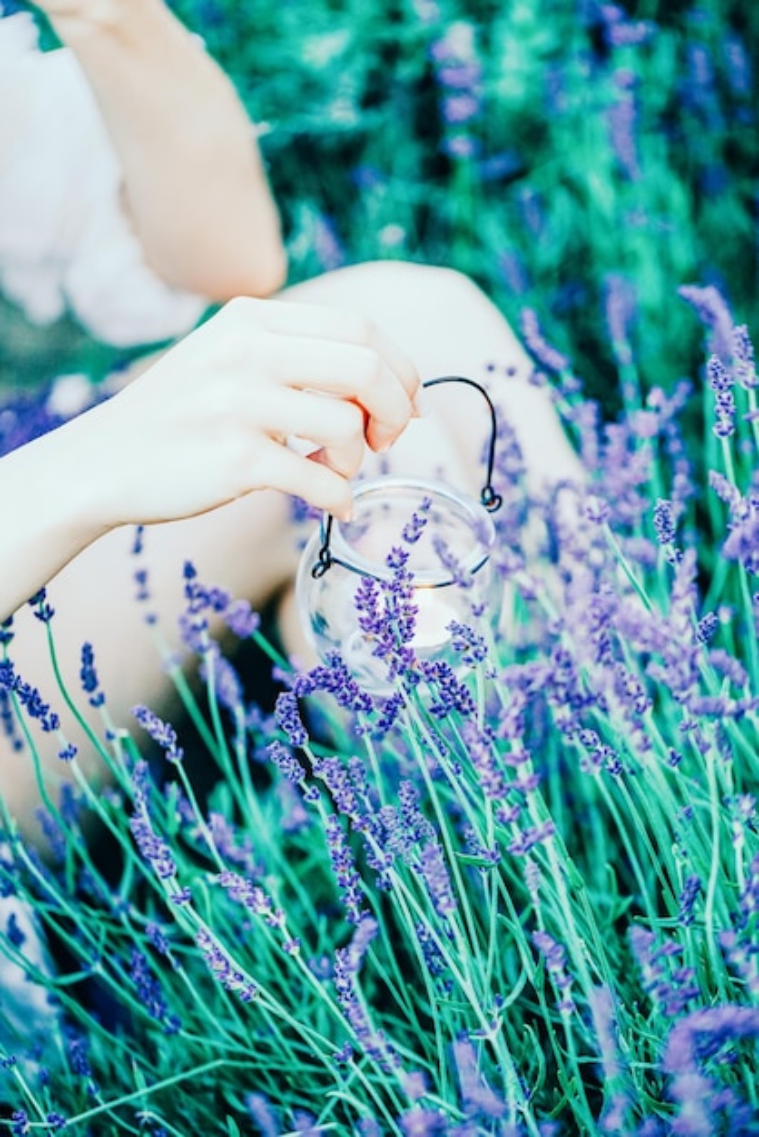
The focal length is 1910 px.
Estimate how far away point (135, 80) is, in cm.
97.3
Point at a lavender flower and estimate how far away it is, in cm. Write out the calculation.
Pixel: (345, 872)
Opposite edges: (331, 816), (360, 921)
Apparent size = √((360 − 331)² + (921 − 816)²) = 109 px
Physical size ≈ 3.8 cm
Depth = focal length × physical size ÷ apparent size = 1910 × 3.8 ÷ 109 = 66.6 cm
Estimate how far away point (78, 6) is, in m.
0.918
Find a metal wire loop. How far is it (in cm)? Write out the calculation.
Pixel: (483, 494)
Opposite edges: (311, 574), (496, 418)
Apparent size = √((496 − 311)² + (574 − 418)²) = 242 px
Physical size ≈ 9.9 cm
Depth = focal length × physical size ÷ apparent size = 1910 × 9.9 ÷ 242 = 78.1 cm
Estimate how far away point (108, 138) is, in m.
1.036
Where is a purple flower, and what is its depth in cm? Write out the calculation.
Pixel: (353, 994)
Opposite edges: (364, 916), (384, 1068)
Apparent size = √((384 − 364)² + (1068 − 916)²) = 153 px
Physical size ≈ 5.1 cm
Depth = focal length × physical size ÷ apparent size = 1910 × 5.1 ÷ 153 = 63.7 cm
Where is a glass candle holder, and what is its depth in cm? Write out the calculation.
Pixel: (429, 563)
Opposite edges: (307, 636), (485, 511)
Apparent size = √((485 − 307)² + (636 − 511)²) = 218 px
Physical size ≈ 8.6 cm
Depth = focal length × physical size ÷ apparent size = 1910 × 8.6 ÷ 218 = 75.3 cm
